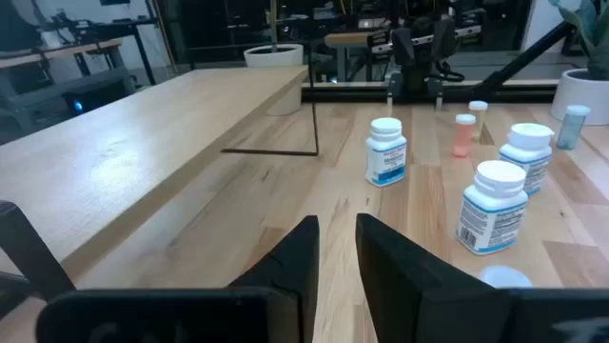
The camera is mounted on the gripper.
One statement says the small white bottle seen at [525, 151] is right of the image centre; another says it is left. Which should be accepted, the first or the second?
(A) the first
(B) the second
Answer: A
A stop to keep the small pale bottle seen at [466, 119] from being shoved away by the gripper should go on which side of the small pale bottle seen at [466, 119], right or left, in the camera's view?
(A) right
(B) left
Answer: A
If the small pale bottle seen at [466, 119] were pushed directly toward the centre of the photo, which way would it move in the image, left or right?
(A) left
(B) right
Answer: A
